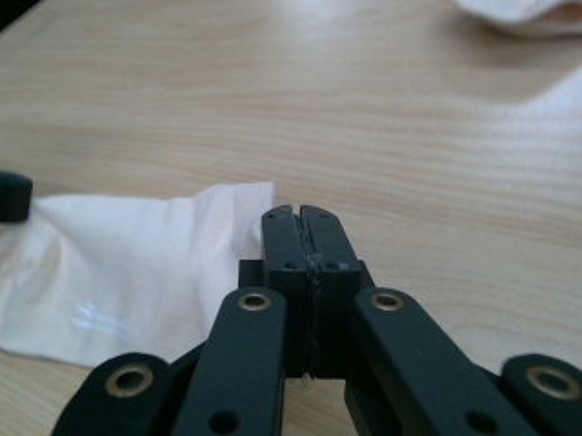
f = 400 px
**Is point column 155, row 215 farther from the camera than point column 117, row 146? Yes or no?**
No.

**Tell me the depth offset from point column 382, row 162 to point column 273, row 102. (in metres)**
0.051

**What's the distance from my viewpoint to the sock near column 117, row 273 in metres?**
0.177

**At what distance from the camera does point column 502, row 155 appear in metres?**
0.182

